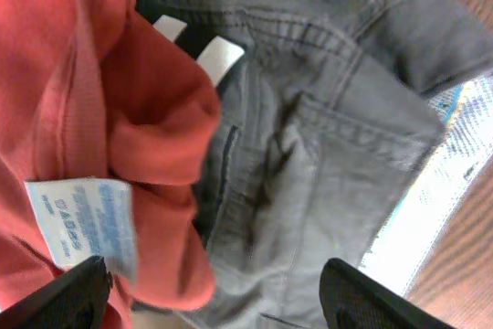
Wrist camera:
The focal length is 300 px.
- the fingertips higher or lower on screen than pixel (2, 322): Higher.
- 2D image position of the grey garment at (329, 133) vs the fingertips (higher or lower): Higher.
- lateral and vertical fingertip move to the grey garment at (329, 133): 4.8 centimetres to the right, then 3.1 centimetres up.
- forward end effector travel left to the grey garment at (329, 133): 4.7 centimetres.
